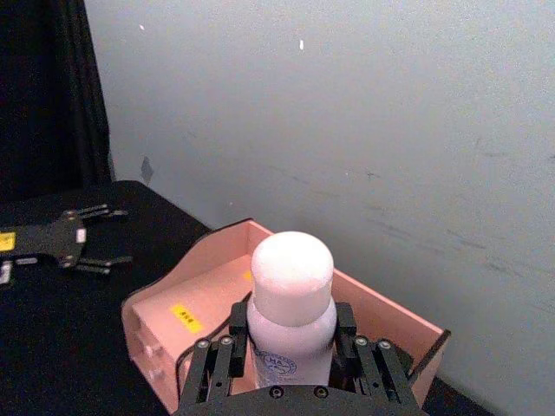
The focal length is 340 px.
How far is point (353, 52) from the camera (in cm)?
39.2
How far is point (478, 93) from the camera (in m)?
0.32
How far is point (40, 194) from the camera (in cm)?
90.3
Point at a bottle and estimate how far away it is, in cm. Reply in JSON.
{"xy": [291, 318], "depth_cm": 13.3}
